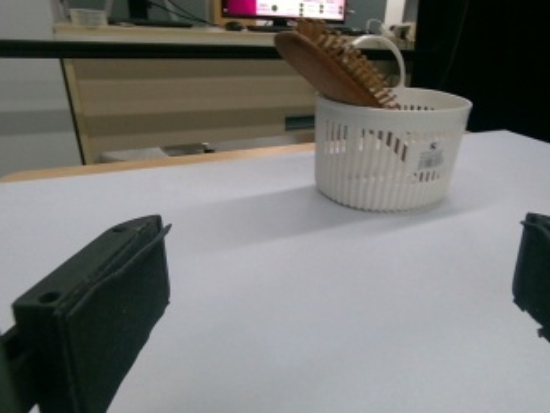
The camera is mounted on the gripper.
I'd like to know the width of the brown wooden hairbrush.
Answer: 4.7 centimeters.
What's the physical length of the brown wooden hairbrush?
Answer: 9.3 centimeters.
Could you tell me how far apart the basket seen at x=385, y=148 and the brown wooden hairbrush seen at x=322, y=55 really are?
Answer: 9.9 centimeters.
